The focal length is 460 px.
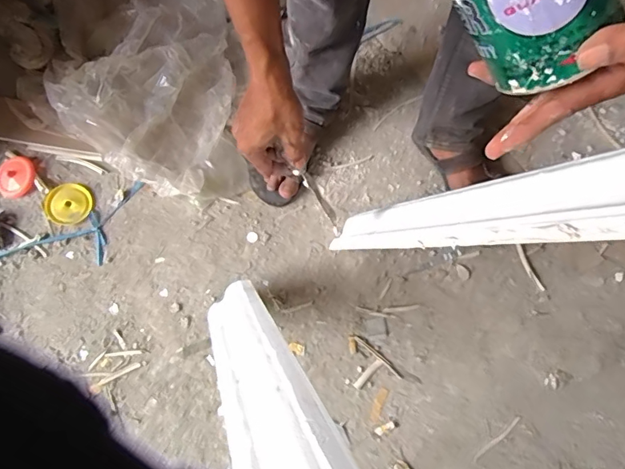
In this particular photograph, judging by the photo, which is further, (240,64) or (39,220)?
(240,64)

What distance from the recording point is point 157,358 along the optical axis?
77.9 cm

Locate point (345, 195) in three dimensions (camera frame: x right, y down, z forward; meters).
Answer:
(0.062, -0.076, 0.894)

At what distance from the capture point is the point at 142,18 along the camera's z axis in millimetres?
827

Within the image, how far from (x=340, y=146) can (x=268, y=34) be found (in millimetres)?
477

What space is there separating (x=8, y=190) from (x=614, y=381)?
3.702 ft

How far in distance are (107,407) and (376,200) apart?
0.597 m

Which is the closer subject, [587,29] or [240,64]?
[587,29]

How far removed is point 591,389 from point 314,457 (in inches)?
27.39

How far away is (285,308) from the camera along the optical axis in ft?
2.703

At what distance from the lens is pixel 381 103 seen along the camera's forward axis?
0.956 meters

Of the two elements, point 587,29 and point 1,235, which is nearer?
point 587,29

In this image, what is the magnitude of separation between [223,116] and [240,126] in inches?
14.83

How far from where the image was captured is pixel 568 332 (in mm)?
840

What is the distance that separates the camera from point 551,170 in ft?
1.281

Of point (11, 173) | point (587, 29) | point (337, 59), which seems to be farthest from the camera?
point (11, 173)

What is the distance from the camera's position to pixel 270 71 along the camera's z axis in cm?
46.7

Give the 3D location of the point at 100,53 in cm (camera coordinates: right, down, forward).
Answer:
(-42.6, -36.5, 88.9)

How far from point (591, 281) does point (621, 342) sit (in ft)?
0.370

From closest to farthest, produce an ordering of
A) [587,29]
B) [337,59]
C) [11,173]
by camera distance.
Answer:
[587,29] < [337,59] < [11,173]

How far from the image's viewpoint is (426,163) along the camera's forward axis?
91.8 centimetres

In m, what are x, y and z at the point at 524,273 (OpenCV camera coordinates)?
(0.383, 0.069, 0.852)

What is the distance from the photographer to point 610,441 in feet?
2.594
